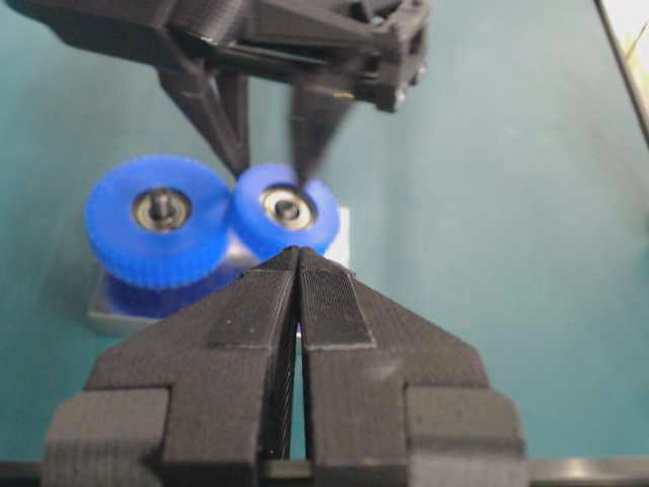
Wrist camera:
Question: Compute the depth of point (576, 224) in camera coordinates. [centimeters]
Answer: 47.6 cm.

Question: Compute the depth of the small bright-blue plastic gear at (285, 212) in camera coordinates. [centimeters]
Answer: 34.6 cm.

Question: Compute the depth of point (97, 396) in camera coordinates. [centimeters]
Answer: 8.3 cm.

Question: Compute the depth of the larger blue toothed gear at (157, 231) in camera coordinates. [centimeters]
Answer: 36.0 cm.

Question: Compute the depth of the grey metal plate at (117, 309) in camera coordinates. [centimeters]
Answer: 37.0 cm.

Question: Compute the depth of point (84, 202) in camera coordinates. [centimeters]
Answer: 43.6 cm.

